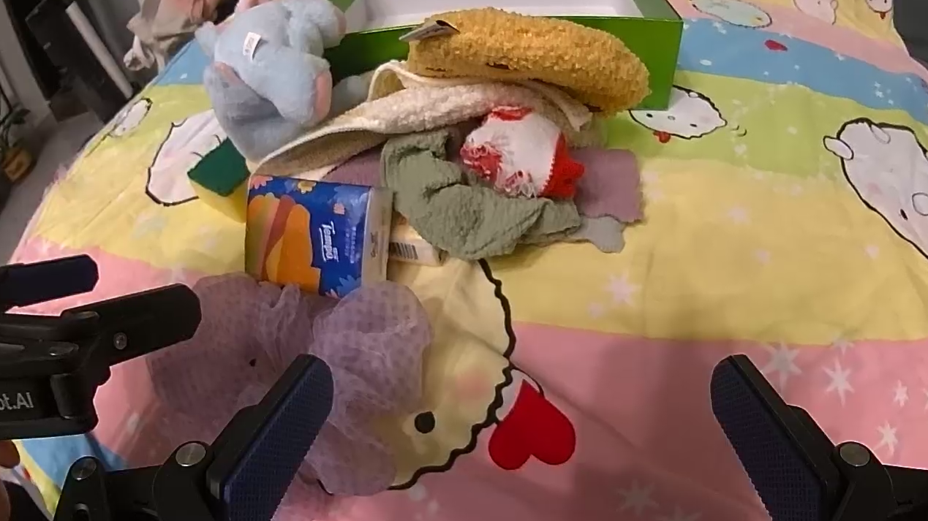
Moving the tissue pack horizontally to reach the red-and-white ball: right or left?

Right.

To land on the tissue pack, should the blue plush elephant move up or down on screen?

Down.

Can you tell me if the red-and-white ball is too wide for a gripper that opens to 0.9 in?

Yes.

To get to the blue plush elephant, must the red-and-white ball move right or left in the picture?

Left.

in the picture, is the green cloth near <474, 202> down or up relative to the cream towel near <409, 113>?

Down.

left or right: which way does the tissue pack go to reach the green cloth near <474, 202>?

Right.

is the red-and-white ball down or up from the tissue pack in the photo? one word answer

Up.

